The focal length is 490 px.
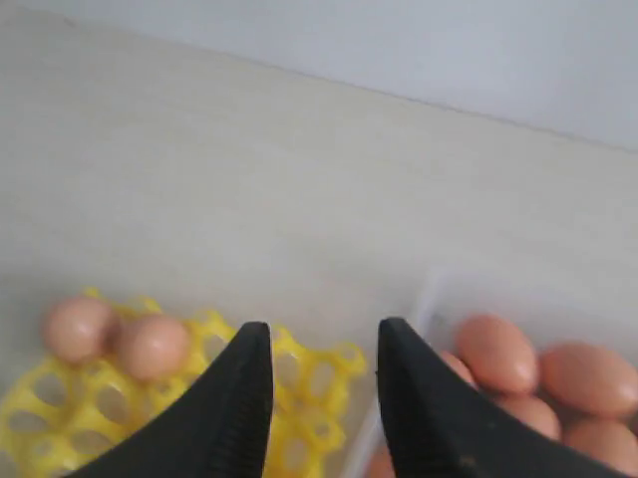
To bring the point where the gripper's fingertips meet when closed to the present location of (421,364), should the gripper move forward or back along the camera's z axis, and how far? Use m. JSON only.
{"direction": "back", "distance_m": 0.028}

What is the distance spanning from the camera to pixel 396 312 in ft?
1.196

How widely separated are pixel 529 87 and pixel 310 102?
0.709 ft

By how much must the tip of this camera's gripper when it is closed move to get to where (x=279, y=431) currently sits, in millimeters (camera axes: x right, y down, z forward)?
(-23, 88, 163)

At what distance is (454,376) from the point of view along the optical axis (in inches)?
3.48

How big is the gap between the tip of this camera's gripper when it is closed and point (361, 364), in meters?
0.223

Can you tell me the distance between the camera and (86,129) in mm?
531

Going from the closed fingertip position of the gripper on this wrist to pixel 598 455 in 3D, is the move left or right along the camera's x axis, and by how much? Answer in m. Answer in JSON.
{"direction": "right", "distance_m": 0.143}

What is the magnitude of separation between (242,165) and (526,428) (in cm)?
42.4

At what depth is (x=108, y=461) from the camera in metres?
0.065

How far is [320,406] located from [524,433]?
0.798 feet

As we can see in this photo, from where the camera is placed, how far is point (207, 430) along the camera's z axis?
2.87 inches

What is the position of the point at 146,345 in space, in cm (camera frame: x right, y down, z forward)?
(-10.0, 7.4, 29.0)

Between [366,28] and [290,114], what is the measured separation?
0.113 metres

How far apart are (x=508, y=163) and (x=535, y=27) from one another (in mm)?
117

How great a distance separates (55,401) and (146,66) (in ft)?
1.382

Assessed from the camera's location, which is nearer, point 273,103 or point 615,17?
point 615,17

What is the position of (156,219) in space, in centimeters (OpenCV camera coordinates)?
(-14.5, 0.0, 44.1)

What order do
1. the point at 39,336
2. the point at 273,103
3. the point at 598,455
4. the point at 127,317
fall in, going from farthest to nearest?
1. the point at 273,103
2. the point at 39,336
3. the point at 127,317
4. the point at 598,455

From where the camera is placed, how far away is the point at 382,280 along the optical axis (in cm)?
38.2

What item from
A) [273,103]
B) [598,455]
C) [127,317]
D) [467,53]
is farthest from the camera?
[273,103]

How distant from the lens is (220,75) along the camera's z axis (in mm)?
575

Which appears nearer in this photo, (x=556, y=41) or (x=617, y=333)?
(x=617, y=333)

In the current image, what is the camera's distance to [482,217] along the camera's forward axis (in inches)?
16.26

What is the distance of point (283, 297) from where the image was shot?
380mm

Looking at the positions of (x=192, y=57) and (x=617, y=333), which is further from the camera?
(x=192, y=57)

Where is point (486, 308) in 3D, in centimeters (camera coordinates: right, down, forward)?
(12.4, 6.5, 36.0)
